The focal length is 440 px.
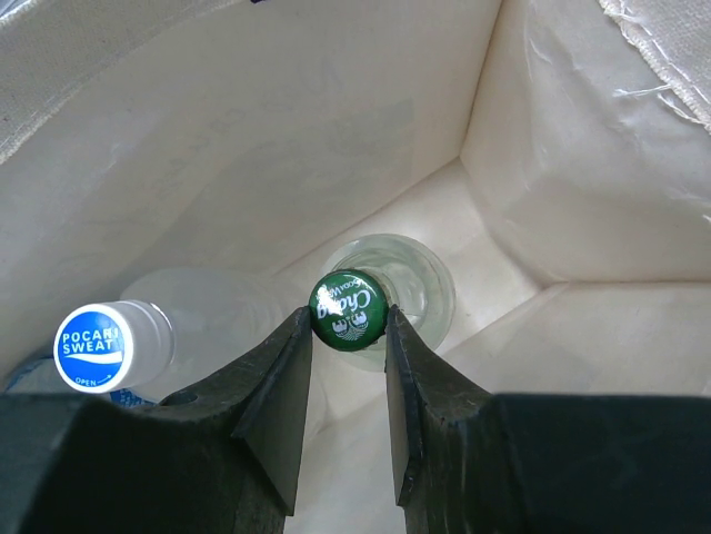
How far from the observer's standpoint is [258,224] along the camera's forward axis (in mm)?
258

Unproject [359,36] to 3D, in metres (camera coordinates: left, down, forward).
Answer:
(0.002, -0.076, 0.144)

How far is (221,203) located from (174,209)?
2.8cm

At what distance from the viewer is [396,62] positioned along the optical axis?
0.166 m

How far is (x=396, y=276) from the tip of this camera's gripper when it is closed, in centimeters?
5.7

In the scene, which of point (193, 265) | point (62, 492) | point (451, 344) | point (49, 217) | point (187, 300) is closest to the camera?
point (62, 492)

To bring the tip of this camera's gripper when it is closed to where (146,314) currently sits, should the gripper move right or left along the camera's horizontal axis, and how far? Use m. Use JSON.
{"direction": "left", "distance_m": 0.072}

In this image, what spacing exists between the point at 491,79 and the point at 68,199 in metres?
0.176

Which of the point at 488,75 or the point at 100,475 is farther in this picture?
the point at 488,75

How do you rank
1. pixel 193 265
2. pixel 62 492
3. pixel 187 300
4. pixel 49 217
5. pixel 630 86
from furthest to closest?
pixel 193 265, pixel 187 300, pixel 49 217, pixel 630 86, pixel 62 492

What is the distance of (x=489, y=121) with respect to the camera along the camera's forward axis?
22.8 centimetres

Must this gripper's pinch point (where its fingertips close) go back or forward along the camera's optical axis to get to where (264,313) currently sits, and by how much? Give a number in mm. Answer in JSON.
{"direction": "forward", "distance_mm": 78}

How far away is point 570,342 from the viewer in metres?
0.212

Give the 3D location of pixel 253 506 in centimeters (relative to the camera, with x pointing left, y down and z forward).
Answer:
(1.9, 4.1, 7.3)

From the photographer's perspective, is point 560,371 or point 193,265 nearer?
point 560,371

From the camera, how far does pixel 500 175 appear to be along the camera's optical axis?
0.815ft

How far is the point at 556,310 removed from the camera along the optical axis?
0.868ft

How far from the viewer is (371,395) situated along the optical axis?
0.337m

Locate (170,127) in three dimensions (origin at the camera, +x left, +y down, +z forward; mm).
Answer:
(67, -47, 149)

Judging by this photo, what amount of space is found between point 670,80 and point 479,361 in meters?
0.226

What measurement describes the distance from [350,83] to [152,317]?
0.114 metres

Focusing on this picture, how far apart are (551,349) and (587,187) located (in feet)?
0.322

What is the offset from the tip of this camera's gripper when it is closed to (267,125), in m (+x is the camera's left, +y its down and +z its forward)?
(0.034, -0.075, 0.027)

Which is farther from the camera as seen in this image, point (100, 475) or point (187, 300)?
point (187, 300)

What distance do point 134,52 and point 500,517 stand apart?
137 millimetres

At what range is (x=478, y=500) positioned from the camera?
0.114 feet

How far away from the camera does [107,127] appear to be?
134 mm
